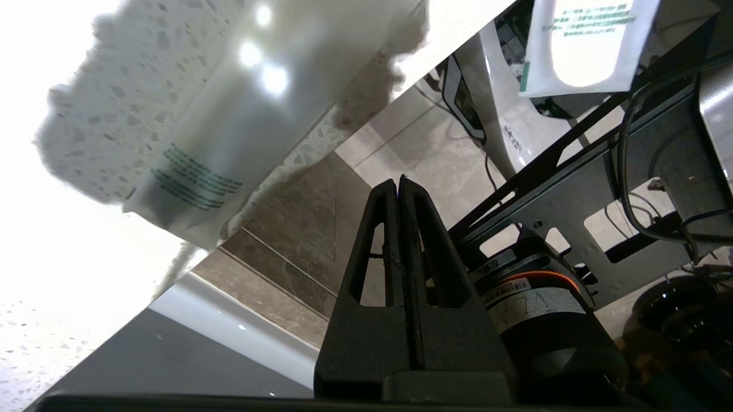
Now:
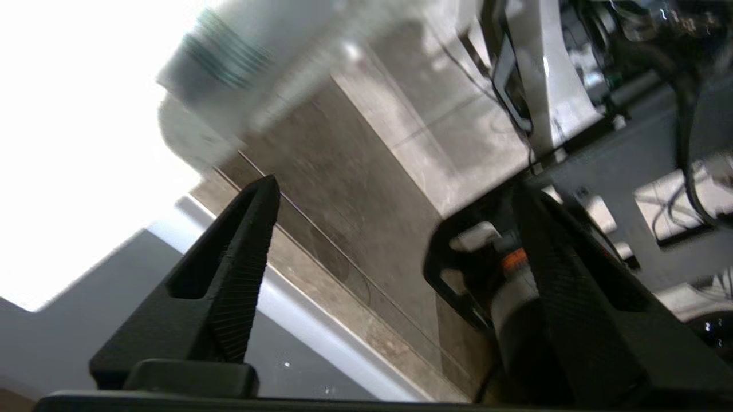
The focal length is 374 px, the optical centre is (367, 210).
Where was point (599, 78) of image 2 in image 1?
[538, 82]
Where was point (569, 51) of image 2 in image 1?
[509, 63]
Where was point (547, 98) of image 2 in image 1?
[495, 109]
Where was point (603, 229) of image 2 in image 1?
[560, 251]
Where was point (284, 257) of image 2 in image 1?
[262, 298]
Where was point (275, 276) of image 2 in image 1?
[255, 318]
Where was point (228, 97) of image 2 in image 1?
[201, 216]
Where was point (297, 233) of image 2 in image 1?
[271, 271]
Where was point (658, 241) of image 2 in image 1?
[607, 255]
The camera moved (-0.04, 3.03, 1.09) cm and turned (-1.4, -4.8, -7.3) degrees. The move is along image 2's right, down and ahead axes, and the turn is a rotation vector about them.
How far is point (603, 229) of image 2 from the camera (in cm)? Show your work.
Same point in image 1: (560, 251)
Lens distortion: small
Corrected for the turn = (560, 251) rotated by (1.4, 4.8, 7.3) degrees = (594, 271)
Parallax in y = 271 - 229 = 42 px
Pixels from centre = 271 - 210 = 61 px
Depth = (focal length * move down - pixels from centre * move ahead) / parallax = (374 * 3.03 - 61 * 1.09) / 42 = (1133.22 - 66.49) / 42 = 1066.73 / 42 = 25.4 cm
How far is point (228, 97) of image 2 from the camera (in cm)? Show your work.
Same point in image 1: (201, 216)
Lens distortion: small
Corrected for the turn = (201, 216) rotated by (1.4, 4.8, 7.3) degrees = (238, 188)
Parallax in y = 188 - 97 = 91 px
Pixels from centre = 188 - 210 = -22 px
Depth = (focal length * move down - pixels from centre * move ahead) / parallax = (374 * 3.03 - (-22) * 1.09) / 91 = (1133.22 - (-23.98)) / 91 = 1157.2 / 91 = 12.7 cm
